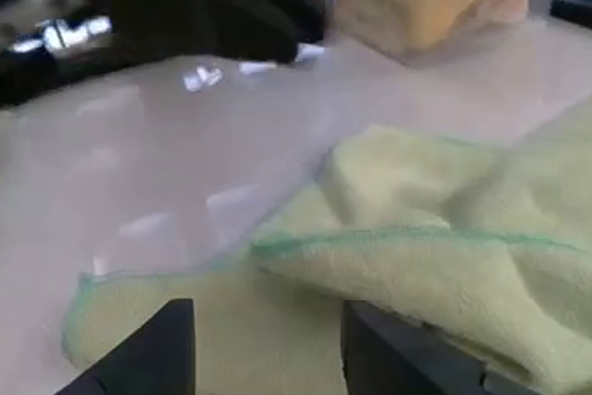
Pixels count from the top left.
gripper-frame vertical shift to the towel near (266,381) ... Down by 0.10 meters.
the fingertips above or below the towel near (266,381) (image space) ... Above.
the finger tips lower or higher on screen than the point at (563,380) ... Higher.
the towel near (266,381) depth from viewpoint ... 0.26 meters.
